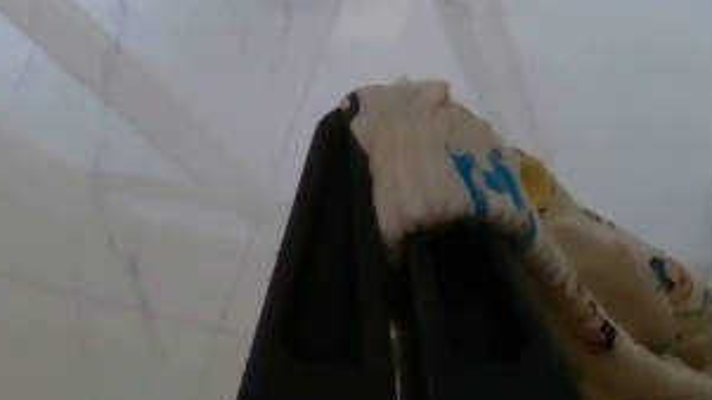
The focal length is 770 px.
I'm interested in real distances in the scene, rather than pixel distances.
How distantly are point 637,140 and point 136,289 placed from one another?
52.5 centimetres

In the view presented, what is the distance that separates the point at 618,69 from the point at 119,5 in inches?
25.63

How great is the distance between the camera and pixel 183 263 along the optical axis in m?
0.817

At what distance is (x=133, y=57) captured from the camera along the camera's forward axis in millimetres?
967

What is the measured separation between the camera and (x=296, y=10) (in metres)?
0.905

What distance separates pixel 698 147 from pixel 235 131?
472mm

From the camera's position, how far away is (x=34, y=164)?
3.129 ft

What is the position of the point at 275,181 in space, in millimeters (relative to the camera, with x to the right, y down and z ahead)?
(-86, -21, 823)

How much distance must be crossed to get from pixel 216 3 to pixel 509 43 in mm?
382

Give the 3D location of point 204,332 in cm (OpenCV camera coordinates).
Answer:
(-15.2, 13.2, 77.7)

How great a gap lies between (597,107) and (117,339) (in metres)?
0.536

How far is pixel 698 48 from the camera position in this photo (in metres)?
0.725

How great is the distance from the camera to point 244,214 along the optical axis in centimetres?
82.1

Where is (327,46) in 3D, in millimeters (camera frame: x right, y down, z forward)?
(-33, -177, 871)

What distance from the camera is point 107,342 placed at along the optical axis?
81.0cm

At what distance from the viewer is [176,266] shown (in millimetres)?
821

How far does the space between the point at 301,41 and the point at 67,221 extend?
34.9 centimetres

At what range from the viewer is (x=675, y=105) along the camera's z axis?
71.4 cm
